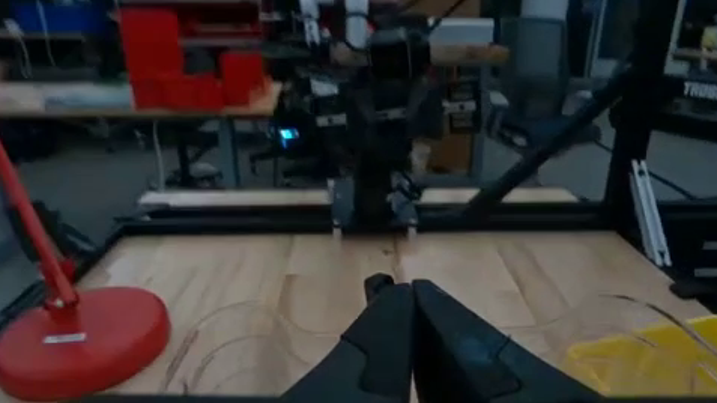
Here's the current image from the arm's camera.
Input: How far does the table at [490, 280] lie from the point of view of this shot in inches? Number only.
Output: 23.1
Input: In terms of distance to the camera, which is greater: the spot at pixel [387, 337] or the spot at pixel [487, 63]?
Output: spot at pixel [487, 63]
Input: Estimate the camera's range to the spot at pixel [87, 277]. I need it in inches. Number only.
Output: 24.0
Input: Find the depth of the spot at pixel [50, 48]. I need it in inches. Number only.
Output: 144.4
